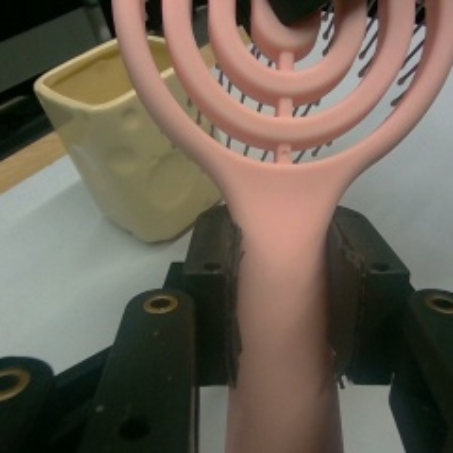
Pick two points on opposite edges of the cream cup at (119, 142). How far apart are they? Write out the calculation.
True span ≈ 13.0 cm
Endpoints: (66, 63), (180, 232)
Apparent span = √((180 - 66)² + (232 - 63)²) = 204 px
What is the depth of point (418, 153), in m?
0.315
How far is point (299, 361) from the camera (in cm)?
8.1
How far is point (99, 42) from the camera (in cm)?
165.4
